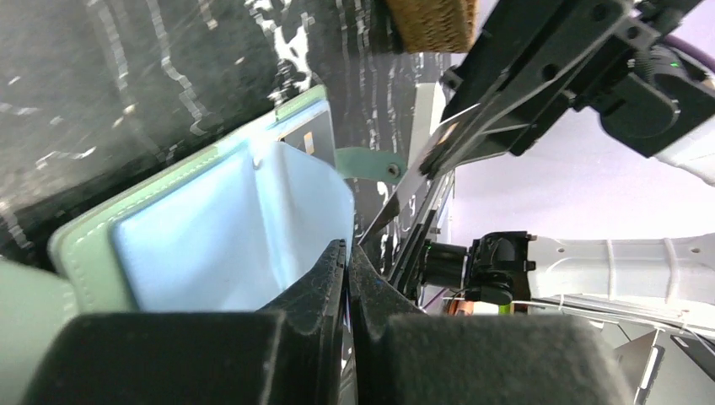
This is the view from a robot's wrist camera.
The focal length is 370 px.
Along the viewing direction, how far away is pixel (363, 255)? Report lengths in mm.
Around 124 millimetres
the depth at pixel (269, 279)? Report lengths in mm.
Around 165 millimetres
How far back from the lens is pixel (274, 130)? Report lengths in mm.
Around 160 millimetres
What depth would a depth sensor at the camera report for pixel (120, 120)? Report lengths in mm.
Around 104 millimetres
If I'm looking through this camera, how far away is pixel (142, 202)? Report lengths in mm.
Around 100 millimetres
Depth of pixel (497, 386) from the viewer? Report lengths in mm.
Around 30 millimetres
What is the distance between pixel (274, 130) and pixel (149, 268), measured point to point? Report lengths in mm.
Around 81 millimetres
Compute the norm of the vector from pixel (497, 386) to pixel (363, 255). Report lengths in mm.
Around 95 millimetres
